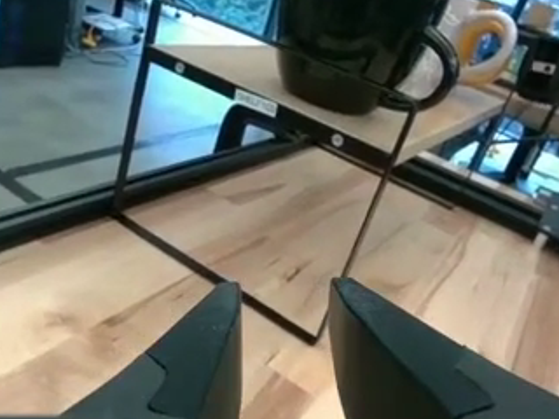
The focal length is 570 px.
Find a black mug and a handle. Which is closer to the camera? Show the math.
Black mug: pixel (358, 20), depth ~ 34.2 cm
Handle: pixel (488, 20), depth ~ 45.5 cm
Comparison: 34.2 < 45.5
Closer to the camera: black mug
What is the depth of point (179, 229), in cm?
49.0
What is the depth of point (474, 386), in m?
0.064
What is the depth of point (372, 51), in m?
0.353
